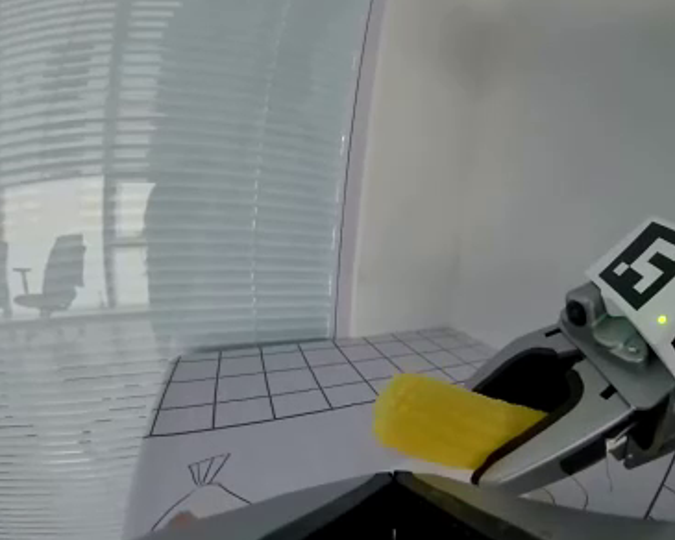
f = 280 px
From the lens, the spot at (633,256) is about 11.0 cm away.
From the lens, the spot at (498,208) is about 53.2 cm away.
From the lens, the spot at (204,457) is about 21.5 cm away.
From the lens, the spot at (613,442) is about 8.1 cm away.
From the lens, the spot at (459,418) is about 12.5 cm away.
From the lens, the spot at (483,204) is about 57.2 cm away.
